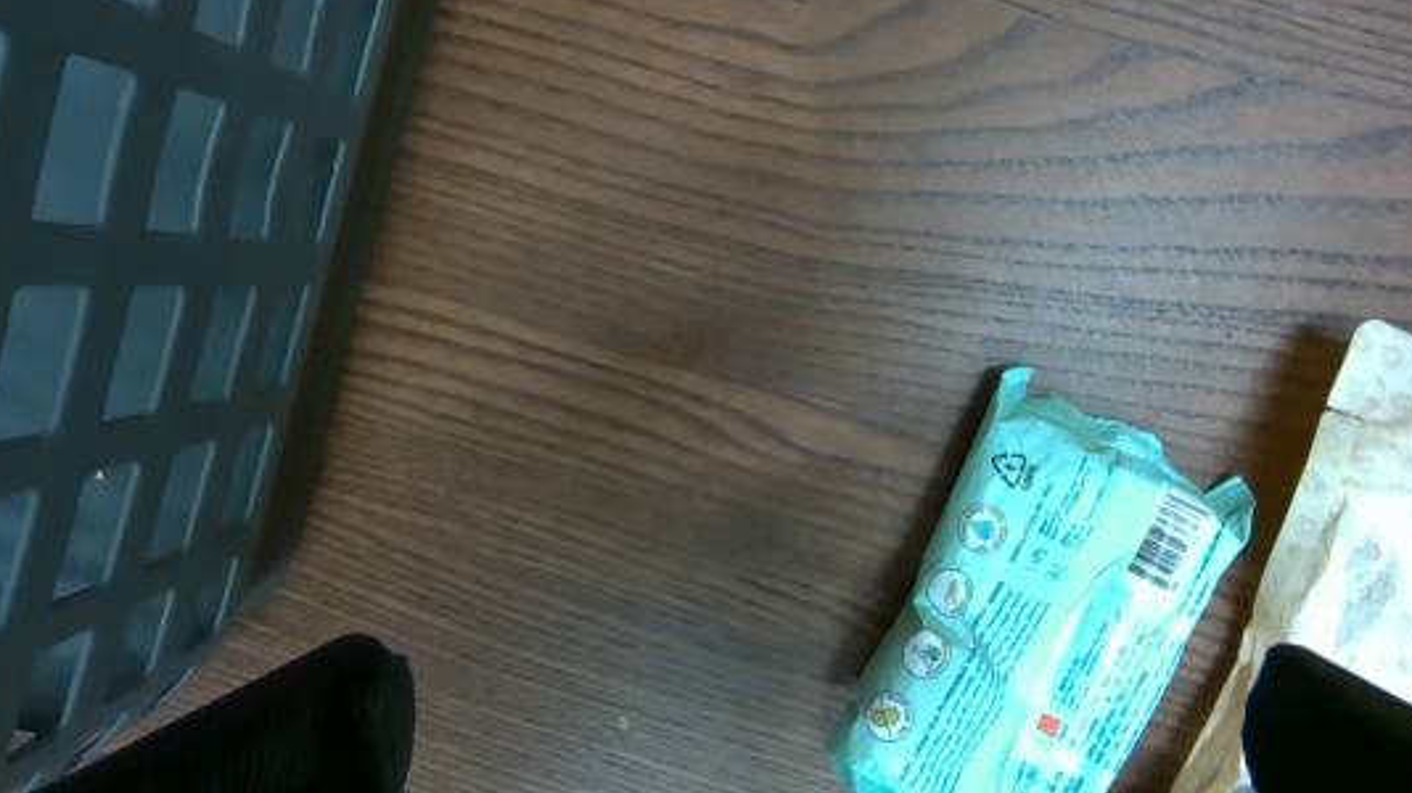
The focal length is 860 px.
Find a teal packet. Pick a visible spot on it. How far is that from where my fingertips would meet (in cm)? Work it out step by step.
Where the fingertips would meet: at (809, 687), depth ≈ 9.5 cm
Teal packet: at (1016, 675), depth ≈ 22.8 cm
Ahead = object depth - fingertip depth = 22.8 - 9.5 = 13.3 cm
Right of the fingertips ≈ 5.4 cm
Down from the fingertips ≈ 4.4 cm
Total distance = sqrt(ahead^2 + right^2 + down^2) = sqrt(13.3^2 + 5.4^2 + 4.4^2) = 15.0 cm
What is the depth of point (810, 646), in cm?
25.7
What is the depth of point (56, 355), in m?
0.139
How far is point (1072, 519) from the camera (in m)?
0.225
